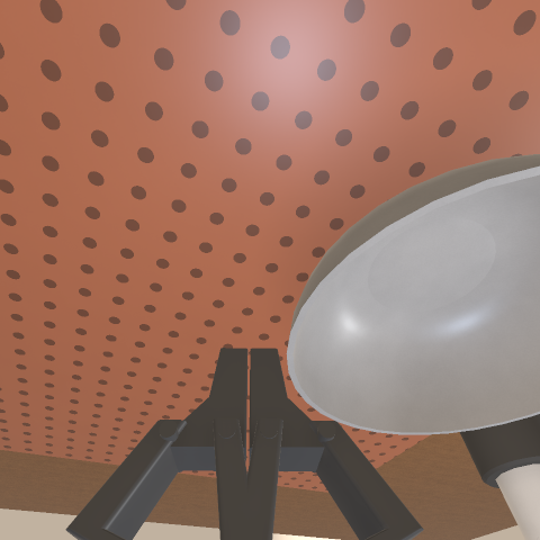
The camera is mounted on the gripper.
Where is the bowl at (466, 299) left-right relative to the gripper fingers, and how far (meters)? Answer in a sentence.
Lining my fingers up with the bowl at (466, 299) takes a sideways move of 0.134 m to the right.

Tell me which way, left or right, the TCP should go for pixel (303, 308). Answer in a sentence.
To grasp pixel (303, 308), the jaws have to slide right.

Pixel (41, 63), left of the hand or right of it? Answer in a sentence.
To line up with pixel (41, 63), the gripper must shift left.

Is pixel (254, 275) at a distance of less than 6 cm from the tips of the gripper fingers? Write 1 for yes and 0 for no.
0

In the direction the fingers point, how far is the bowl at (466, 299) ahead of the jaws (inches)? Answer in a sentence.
The axial distance from the jaws to the bowl at (466, 299) is 3.1 in.

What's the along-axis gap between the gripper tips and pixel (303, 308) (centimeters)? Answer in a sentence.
The fingertips would come level with pixel (303, 308) after a forward move of 2.4 cm.

